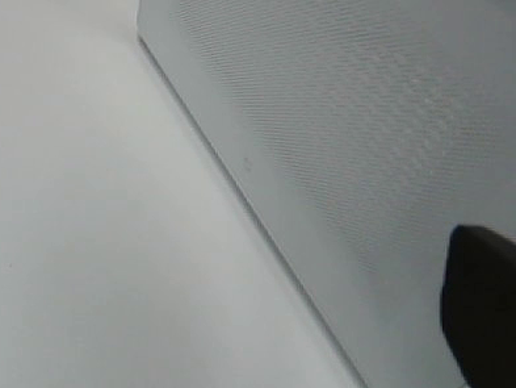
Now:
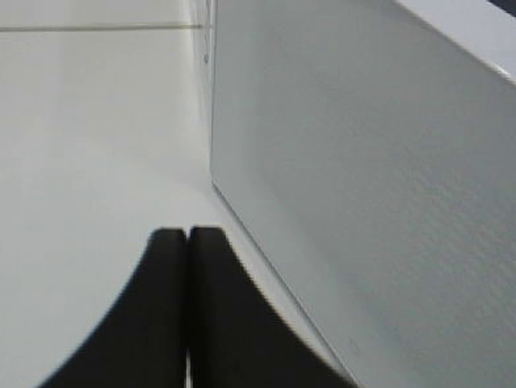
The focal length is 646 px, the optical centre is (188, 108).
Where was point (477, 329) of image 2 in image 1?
[347, 122]
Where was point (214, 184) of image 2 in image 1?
[140, 36]
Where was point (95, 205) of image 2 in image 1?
[24, 45]
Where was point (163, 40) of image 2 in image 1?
out of view
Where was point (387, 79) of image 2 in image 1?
out of view
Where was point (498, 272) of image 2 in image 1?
[369, 65]
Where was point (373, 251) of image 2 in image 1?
[273, 71]
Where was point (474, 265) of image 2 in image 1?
[352, 63]
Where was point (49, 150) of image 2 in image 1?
out of view
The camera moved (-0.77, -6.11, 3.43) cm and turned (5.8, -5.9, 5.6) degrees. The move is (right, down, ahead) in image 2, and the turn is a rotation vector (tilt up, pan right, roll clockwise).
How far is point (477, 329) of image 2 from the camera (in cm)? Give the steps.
Match in image 1: (347, 122)
Lens distortion: small
Without the rotation = (347, 122) rotated by (-5.8, 5.9, -5.6) degrees = (425, 170)
Shift in y = 170 − 329 = -159 px
Pixels from centre = 170 − 108 = 62 px
Depth = (focal length × move down − pixels from centre × move ahead) ÷ shift = (646 × (-6.11) − 62 × 3.43) ÷ (-159) = (-3947.06 − 212.66) ÷ (-159) = -4159.72 ÷ (-159) = 26.2 cm
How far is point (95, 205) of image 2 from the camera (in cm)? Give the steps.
Match in image 1: (24, 45)
Lens distortion: small
Without the rotation = (24, 45) rotated by (-5.8, 5.9, -5.6) degrees = (92, 124)
Shift in y = 124 − 205 = -81 px
Pixels from centre = 124 − 108 = 16 px
Depth = (focal length × move down − pixels from centre × move ahead) ÷ shift = (646 × (-6.11) − 16 × 3.43) ÷ (-81) = (-3947.06 − 54.88) ÷ (-81) = -4001.94 ÷ (-81) = 49.4 cm
